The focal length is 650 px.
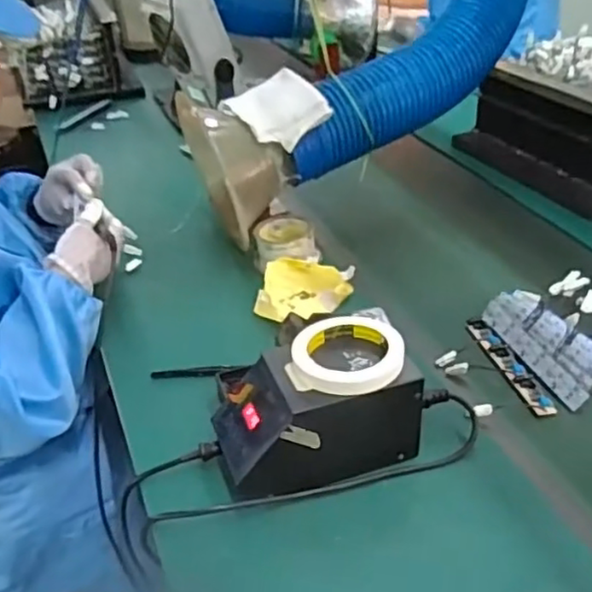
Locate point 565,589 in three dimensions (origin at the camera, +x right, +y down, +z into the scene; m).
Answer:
(0.219, 0.237, 0.474)

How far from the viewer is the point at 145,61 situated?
2036mm

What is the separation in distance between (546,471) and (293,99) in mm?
624

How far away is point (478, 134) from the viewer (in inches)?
55.33

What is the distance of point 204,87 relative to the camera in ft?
4.94

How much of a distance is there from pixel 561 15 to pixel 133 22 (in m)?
1.22

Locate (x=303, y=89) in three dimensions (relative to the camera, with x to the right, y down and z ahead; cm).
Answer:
(1.8, -26.8, 99.3)

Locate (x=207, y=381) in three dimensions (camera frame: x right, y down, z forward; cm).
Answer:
(-10.0, 10.9, 77.3)

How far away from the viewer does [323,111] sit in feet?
3.17

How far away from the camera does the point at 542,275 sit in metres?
0.95

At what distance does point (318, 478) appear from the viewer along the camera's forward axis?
0.61 m

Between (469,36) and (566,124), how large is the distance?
0.718ft

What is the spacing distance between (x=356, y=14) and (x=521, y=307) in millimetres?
1240

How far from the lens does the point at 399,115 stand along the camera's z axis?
104.7cm

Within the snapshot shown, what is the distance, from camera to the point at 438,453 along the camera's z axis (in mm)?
624

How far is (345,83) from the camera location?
1.04 m
